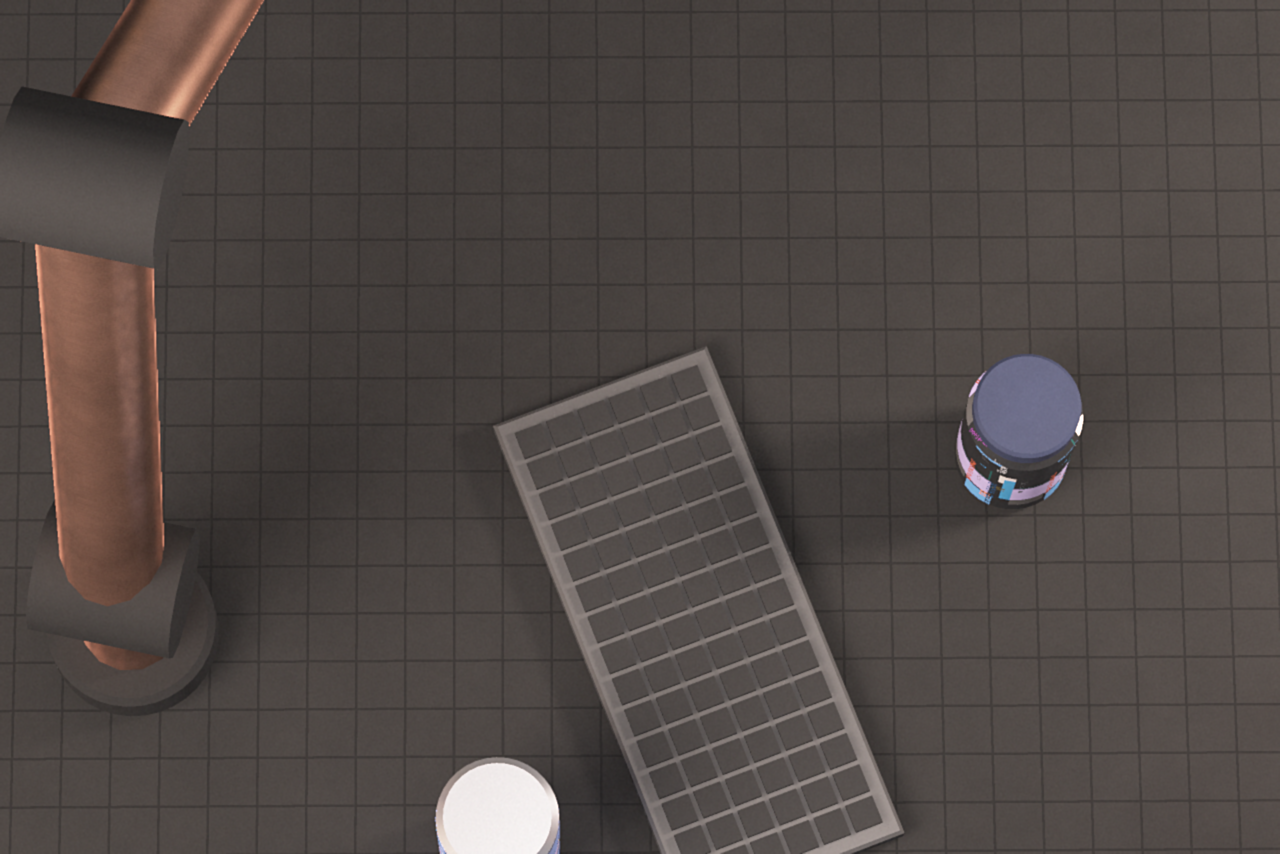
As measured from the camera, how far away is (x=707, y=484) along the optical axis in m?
2.914

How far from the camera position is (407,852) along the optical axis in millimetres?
2877

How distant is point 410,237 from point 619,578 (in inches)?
9.36

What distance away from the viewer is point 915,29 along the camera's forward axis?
9.848 feet

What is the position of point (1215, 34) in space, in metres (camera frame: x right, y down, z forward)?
(0.335, -0.228, 3.003)

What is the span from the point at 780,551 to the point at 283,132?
38.0 cm

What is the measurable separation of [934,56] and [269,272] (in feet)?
1.331

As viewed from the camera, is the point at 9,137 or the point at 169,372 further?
the point at 169,372

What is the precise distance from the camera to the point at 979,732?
9.508 feet

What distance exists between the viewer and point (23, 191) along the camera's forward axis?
237.2cm

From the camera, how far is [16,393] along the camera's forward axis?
294.0cm

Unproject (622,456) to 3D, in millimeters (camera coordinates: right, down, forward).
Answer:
(-10, 17, 2918)

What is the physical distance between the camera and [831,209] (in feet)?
9.756

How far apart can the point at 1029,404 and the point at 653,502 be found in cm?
22.9

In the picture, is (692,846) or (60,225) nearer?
(60,225)

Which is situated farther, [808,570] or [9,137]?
[808,570]

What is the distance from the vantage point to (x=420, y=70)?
2.991 meters
